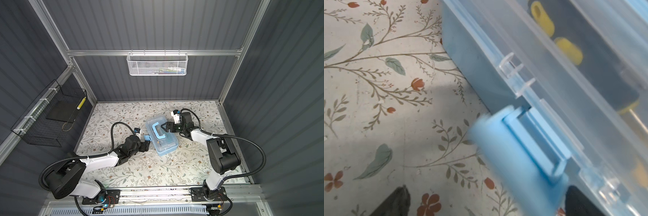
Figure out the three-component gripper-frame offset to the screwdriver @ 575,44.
Right: 4.7 cm, then up: 6.2 cm, then forward: 3.6 cm
